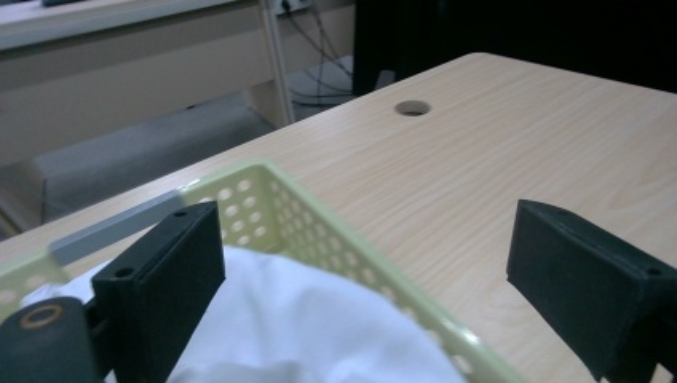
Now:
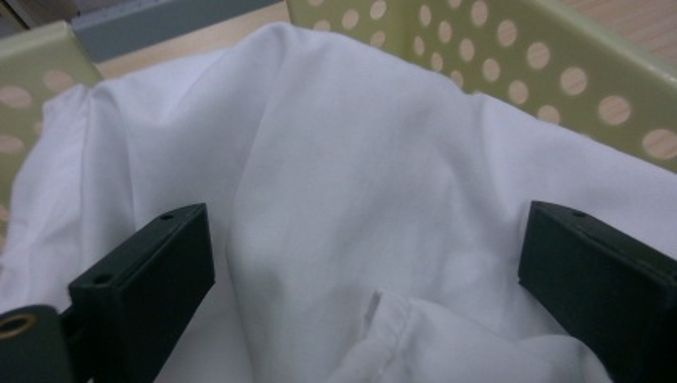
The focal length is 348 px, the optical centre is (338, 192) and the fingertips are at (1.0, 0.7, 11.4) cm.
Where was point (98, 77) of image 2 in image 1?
[61, 276]
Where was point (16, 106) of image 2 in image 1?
[4, 302]
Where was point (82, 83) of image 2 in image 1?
[49, 282]
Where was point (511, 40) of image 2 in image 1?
[323, 233]
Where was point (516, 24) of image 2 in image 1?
[321, 226]
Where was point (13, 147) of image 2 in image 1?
out of view
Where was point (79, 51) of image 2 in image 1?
[52, 262]
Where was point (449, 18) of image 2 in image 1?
[297, 218]
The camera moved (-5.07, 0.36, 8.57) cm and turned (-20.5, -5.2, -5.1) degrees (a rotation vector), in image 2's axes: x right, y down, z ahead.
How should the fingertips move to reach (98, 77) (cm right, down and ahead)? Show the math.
Match in image 1: (61, 276)
Lens distortion: small
Without the rotation = (61, 276) rotated by (20.5, 5.2, 5.1) degrees = (111, 127)
Parallax in y = 127 - 77 = 50 px
Pixels from centre = 127 - 192 = -65 px
Depth = (focal length * move down - pixels from centre * move ahead) / parallax = (348 * 0.36 - (-65) * 8.57) / 50 = (125.28 - (-557.05)) / 50 = 682.33 / 50 = 13.6 cm
Right of the camera = (x - centre x) * depth / focal length = (98 - 338) * 13.6 / 348 = -9.4 cm
Down from the camera = (y - centre y) * depth / focal length = (77 - 192) * 13.6 / 348 = -4.5 cm
Offset = (right, down, depth) - fingertips = (-9.4, -4.5, 13.6) - (1.0, 0.7, 11.4) = (-10.4, -5.2, 2.2) cm
Would closing now pinch that exact spot? no
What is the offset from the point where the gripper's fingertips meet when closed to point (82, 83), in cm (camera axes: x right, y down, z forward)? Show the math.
Match in image 1: (49, 282)
Lens distortion: too large to triangulate
Estimated depth: about 12.9 cm
Right of the camera = (x - centre x) * depth / focal length = (82 - 338) * 12.9 / 348 = -9.5 cm
Down from the camera = (y - centre y) * depth / focal length = (83 - 192) * 12.9 / 348 = -4.0 cm
Offset = (right, down, depth) - fingertips = (-9.5, -4.0, 12.9) - (1.0, 0.7, 11.4) = (-10.5, -4.7, 1.5) cm
Would closing now pinch that exact spot? no
